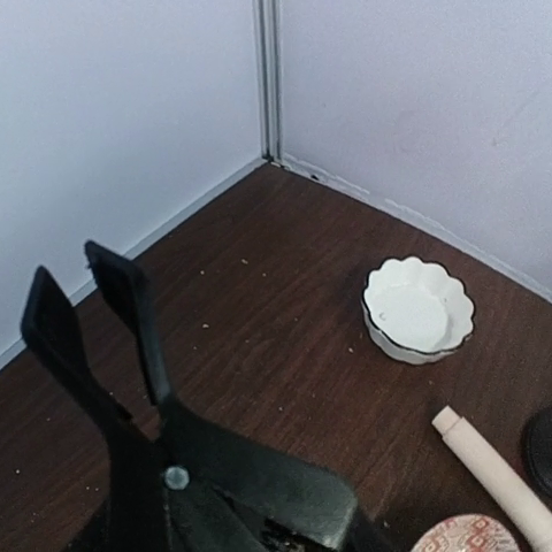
EE-frame delta to the patterned pink dish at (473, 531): Right 21.6 cm, down 20.8 cm and forward 7.4 cm
lateral correction for the white scalloped bowl at (416, 307): Right
